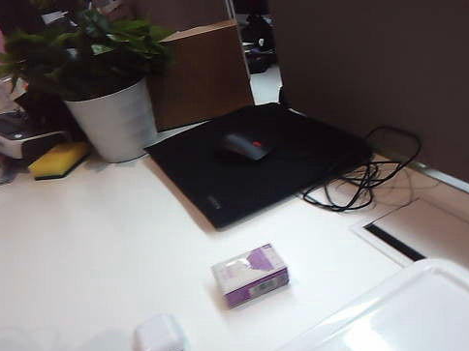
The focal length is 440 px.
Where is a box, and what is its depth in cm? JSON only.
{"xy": [251, 275], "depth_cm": 47.3}
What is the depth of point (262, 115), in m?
0.864
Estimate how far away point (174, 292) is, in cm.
51.8
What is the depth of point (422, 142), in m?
0.574
